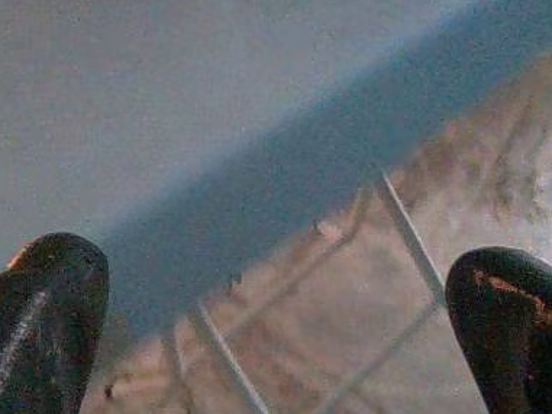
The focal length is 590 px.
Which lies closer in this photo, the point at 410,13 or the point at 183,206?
the point at 183,206

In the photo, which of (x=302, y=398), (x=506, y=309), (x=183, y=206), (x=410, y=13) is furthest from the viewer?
(x=302, y=398)

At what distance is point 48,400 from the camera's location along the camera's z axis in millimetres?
72

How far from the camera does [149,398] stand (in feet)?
3.442

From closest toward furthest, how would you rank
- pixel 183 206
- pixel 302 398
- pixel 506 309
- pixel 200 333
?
pixel 506 309, pixel 183 206, pixel 200 333, pixel 302 398

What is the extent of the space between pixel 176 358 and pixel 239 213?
1006 mm

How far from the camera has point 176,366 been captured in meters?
1.073

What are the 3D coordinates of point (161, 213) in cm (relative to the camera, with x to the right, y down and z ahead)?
(-2.8, 0.2, 14.4)

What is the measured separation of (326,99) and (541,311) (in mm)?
105

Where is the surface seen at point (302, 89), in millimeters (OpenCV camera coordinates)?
(7, -34, 174)

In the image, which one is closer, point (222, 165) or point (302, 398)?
point (222, 165)

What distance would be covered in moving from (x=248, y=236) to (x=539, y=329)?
0.097 m

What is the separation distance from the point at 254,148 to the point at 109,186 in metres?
0.039

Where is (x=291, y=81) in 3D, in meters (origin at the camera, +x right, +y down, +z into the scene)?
(0.005, -0.037, 0.180)

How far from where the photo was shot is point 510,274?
0.276 ft

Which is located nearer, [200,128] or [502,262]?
[502,262]

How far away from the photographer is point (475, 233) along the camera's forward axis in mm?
1185

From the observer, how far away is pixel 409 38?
0.189 meters

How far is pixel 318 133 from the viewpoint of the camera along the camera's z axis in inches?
6.66

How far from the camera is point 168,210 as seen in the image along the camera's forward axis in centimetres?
14.6

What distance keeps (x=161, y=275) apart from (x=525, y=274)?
0.092 meters

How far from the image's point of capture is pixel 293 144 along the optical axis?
6.47 inches

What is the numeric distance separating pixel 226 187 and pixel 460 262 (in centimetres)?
7.1
